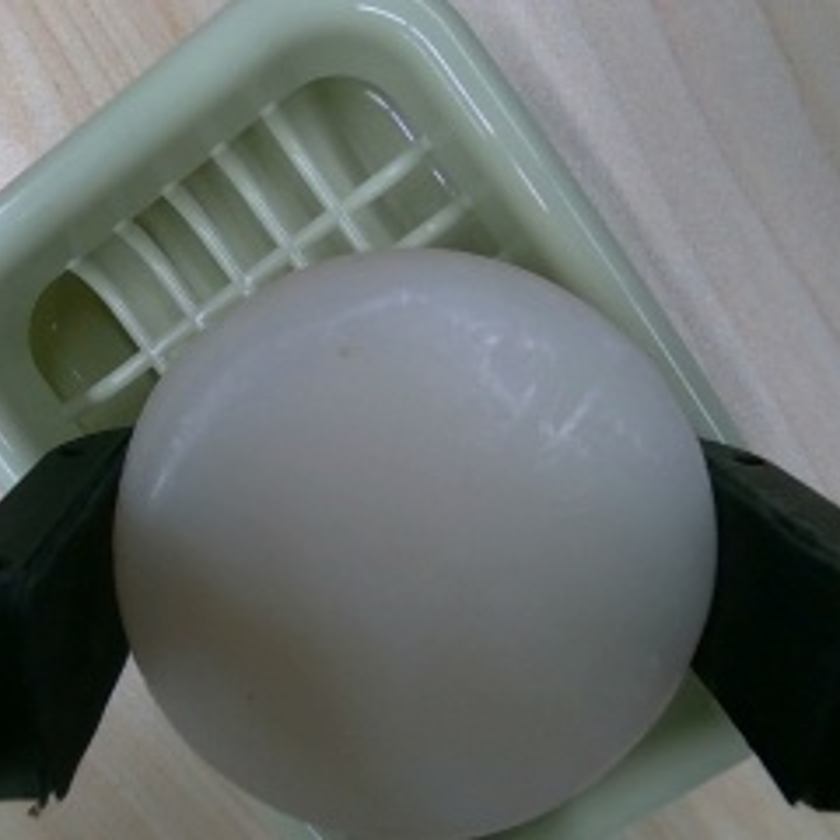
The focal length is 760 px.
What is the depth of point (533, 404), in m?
0.071
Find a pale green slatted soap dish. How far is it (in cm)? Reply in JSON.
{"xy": [323, 134], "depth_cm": 11.0}
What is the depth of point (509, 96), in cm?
8.6
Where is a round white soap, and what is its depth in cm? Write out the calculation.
Position in the image: (418, 505)
Endpoints: (117, 546), (712, 546)
Size in pixels = 712 - 117 = 595 px
Physical size ≈ 6.1 cm
Depth = focal length * physical size / size in pixels = 760 * 6.1 / 595 = 7.8 cm
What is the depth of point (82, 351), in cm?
11.9
